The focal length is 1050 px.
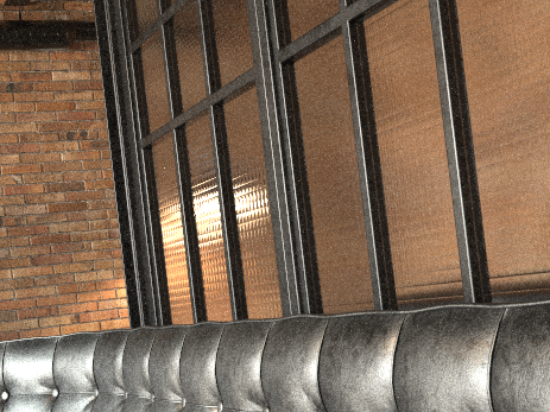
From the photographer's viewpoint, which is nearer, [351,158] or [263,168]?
[351,158]

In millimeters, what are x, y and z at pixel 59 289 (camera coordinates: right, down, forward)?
(-1512, 585, 7386)

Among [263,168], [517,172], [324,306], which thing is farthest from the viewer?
[263,168]

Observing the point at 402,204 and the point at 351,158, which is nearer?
the point at 402,204

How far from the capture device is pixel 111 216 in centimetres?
761

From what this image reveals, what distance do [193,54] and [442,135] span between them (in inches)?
48.6

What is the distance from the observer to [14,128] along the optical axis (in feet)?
24.3

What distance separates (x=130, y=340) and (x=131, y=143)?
1.40 m

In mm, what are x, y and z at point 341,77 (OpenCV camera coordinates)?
(134, -257, 2144)

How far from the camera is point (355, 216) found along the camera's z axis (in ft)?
6.98

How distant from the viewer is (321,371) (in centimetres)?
128

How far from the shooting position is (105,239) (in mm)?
7586

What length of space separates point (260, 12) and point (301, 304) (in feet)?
2.19

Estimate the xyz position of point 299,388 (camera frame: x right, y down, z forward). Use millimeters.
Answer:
(32, 233, 1327)

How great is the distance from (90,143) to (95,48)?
2.30 ft

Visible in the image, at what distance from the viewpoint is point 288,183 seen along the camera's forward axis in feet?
7.77

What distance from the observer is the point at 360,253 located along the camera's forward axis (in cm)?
212

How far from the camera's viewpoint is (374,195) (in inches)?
80.5

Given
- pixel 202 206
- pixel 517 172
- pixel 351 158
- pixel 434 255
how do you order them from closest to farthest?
pixel 517 172 → pixel 434 255 → pixel 351 158 → pixel 202 206

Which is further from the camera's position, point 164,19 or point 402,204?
point 164,19

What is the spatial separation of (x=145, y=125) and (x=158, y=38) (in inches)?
12.1

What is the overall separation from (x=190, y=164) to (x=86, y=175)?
15.5 feet

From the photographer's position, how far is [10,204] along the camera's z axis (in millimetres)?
7332
